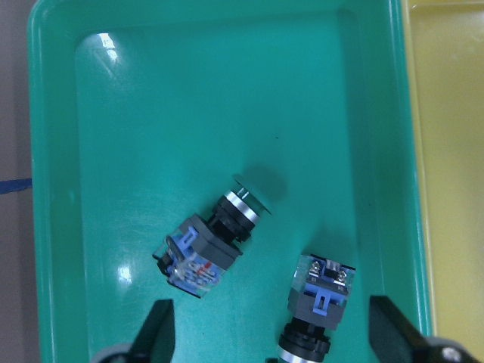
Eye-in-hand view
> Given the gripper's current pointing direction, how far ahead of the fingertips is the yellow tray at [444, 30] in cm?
~11.9 centimeters
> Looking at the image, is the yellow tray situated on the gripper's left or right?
Right
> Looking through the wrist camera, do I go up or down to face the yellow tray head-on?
Up
